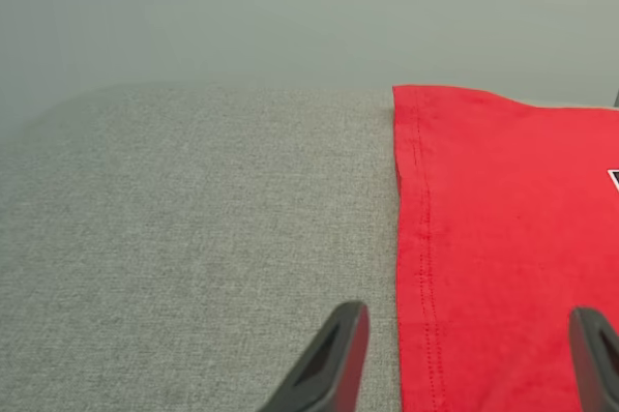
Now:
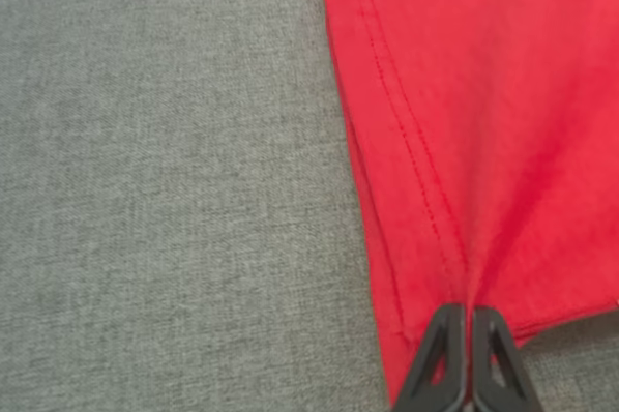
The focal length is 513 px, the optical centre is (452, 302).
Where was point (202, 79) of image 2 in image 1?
[307, 264]
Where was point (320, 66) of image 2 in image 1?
[388, 267]
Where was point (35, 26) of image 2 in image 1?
[202, 210]
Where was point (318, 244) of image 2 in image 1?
[364, 387]
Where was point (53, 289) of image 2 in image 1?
[177, 387]
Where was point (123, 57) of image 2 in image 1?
[258, 241]
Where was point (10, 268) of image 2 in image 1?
[151, 368]
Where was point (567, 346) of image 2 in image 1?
out of view
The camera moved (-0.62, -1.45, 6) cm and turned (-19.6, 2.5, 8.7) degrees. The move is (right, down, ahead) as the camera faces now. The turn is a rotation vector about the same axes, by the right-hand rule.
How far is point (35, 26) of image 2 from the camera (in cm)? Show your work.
Match in image 1: (202, 210)
Lens distortion: too large to triangulate
Estimated depth: about 18.0 cm
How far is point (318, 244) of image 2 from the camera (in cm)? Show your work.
Match in image 1: (364, 387)
Lens distortion: small
With the camera's turn undone = (364, 387) rotated by (19.6, -2.5, -8.7) degrees = (341, 225)
Parallax in x = 341 - 318 = 23 px
Pixels from centre = 341 - 452 = -111 px
Depth = (focal length * move right - pixels from centre * move ahead) / parallax = (513 * (-0.62) - (-111) * 6) / 23 = (-318.06 - (-666)) / 23 = 347.94 / 23 = 15.1 cm
